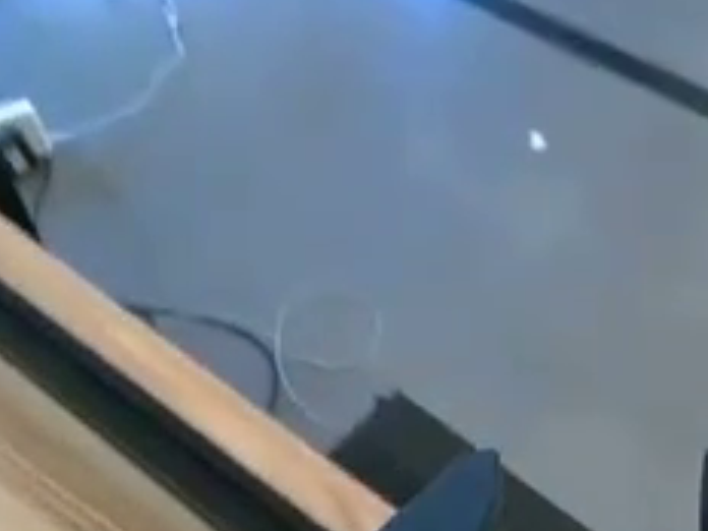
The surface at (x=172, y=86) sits 76.7 inches from the camera.
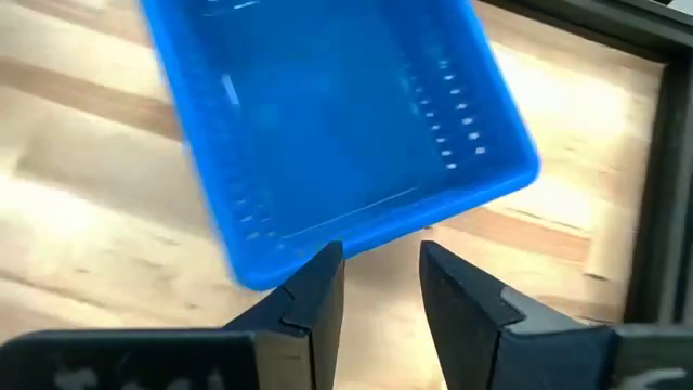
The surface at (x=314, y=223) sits 7.4 inches from the camera.
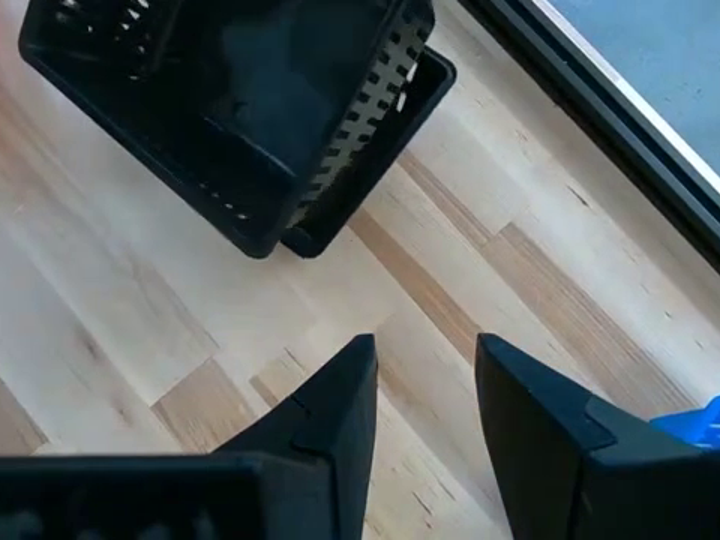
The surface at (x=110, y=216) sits 10.4 inches from the camera.
